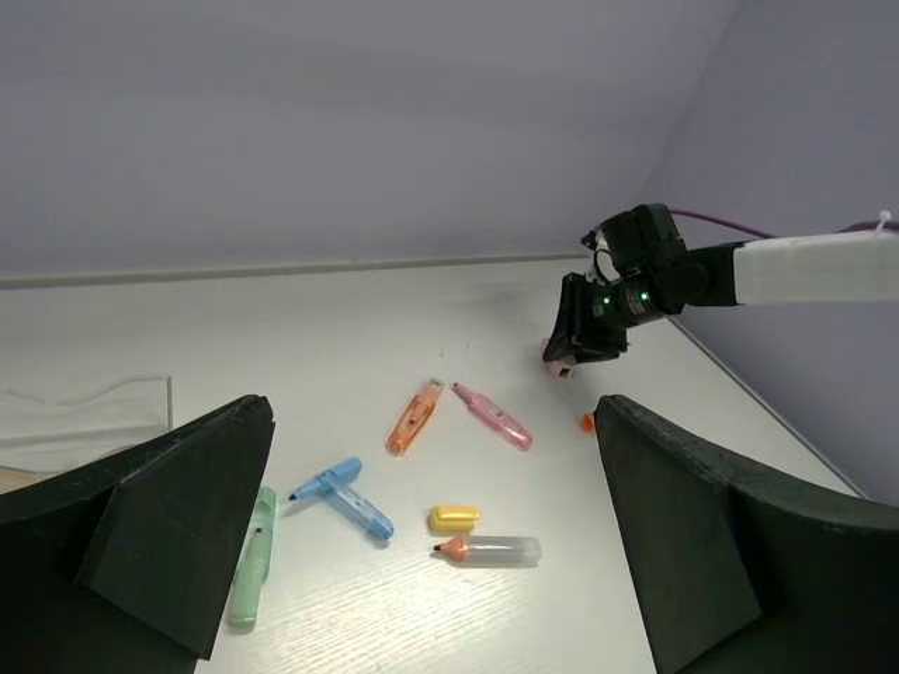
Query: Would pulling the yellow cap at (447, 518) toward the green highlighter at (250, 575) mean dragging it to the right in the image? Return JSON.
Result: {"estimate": "no"}
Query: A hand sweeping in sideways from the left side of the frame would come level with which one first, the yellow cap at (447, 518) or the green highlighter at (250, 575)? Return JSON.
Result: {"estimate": "the green highlighter"}
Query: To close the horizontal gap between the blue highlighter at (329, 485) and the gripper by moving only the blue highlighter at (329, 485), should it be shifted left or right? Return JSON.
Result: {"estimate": "right"}
